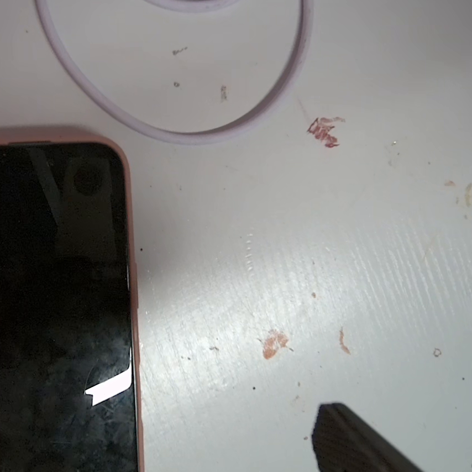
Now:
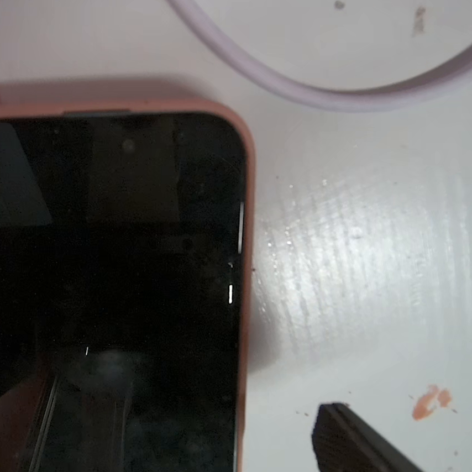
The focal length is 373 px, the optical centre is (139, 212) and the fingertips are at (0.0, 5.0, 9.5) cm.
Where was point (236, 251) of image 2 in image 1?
[121, 228]
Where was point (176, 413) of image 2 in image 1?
[89, 352]
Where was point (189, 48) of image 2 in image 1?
[87, 109]
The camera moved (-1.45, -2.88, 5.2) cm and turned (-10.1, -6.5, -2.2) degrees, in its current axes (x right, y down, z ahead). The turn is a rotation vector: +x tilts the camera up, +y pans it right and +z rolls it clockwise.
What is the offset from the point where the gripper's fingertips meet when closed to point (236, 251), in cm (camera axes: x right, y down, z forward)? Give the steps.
Match in image 1: (121, 228)
Lens distortion: small
Without the rotation = (121, 228) rotated by (10.1, 6.5, 2.2) degrees = (164, 162)
Disparity in y = 162 − 251 = -89 px
Pixels from centre = 162 − 212 = -50 px
Depth = (focal length × move down − pixels from centre × move ahead) ÷ disparity = (373 × (-2.88) − (-50) × 5.2) ÷ (-89) = (-1074.24 − (-260)) ÷ (-89) = -814.24 ÷ (-89) = 9.1 cm
Right of the camera = (x − centre x) × depth ÷ focal length = (236 − 139) × 9.1 ÷ 373 = 2.4 cm
Down from the camera = (y − centre y) × depth ÷ focal length = (251 − 212) × 9.1 ÷ 373 = 1.0 cm
From the fingertips = (right, down, depth) − fingertips = (2.4, 1.0, 9.1) − (0.0, 5.0, 9.5) = (2.4, -4.0, -0.4) cm
Between the fingers? no
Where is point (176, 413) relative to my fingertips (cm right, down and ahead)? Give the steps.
Match in image 1: (89, 352)
Lens distortion: small
Without the rotation = (89, 352) rotated by (10.1, 6.5, 2.2) degrees = (129, 279)
Disparity in y = 279 − 413 = -134 px
Pixels from centre = 279 − 212 = 67 px
Depth = (focal length × move down − pixels from centre × move ahead) ÷ disparity = (373 × (-2.88) − 67 × 5.2) ÷ (-134) = (-1074.24 − 348.4) ÷ (-134) = -1422.64 ÷ (-134) = 10.6 cm
Right of the camera ≈ 1.0 cm
Down from the camera ≈ 5.3 cm
From the fingertips = (right, down, depth) − fingertips = (1.0, 5.3, 10.6) − (0.0, 5.0, 9.5) = (1.0, 0.3, 1.1) cm
Between the fingers? maybe
